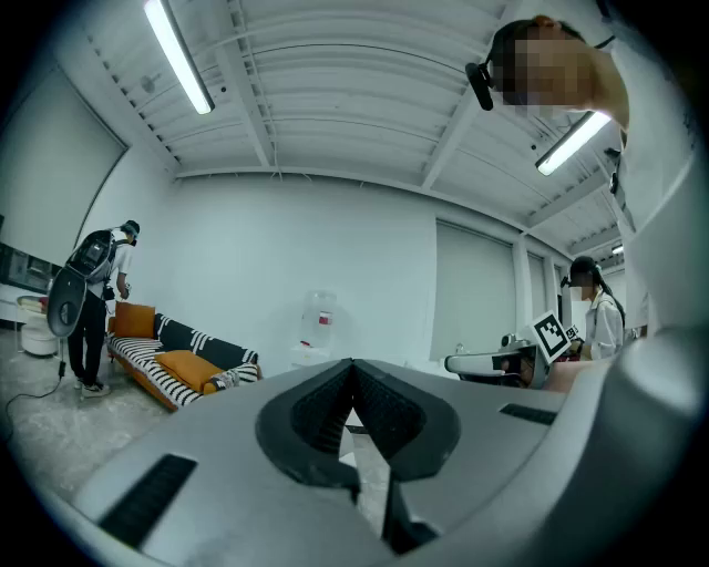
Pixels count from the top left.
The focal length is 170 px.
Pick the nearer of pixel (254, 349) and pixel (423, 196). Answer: pixel (254, 349)
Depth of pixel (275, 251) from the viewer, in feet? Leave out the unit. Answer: 4.8
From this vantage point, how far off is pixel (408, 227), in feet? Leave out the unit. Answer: 5.2
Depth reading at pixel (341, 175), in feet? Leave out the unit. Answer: 5.1
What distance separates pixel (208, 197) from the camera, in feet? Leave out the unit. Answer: 4.7
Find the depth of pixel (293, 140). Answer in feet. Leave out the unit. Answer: 4.4
